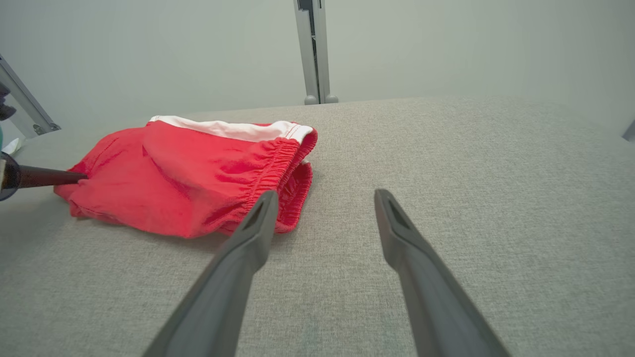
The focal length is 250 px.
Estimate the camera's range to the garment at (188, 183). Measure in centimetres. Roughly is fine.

The depth is 20cm.

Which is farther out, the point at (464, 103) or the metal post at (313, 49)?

It would be the metal post at (313, 49).

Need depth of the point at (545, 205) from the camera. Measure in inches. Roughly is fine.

It's about 8in away.

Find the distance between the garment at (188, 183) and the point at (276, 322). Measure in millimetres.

It's about 128mm.

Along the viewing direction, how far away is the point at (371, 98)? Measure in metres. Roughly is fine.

Approximately 0.77m.

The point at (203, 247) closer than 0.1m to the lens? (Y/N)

N.

